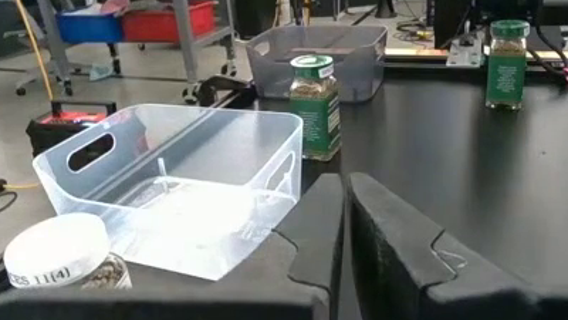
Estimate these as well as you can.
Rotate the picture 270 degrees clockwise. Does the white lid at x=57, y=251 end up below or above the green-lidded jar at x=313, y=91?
Below
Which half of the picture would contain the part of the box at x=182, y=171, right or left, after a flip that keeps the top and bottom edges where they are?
Right
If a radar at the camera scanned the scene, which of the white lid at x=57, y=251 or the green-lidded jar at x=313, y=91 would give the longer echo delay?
The green-lidded jar
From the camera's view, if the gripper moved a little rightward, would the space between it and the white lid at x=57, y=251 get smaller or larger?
Larger
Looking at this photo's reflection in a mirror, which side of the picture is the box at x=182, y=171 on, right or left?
Right
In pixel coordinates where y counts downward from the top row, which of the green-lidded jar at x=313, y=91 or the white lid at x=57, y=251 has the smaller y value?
The green-lidded jar
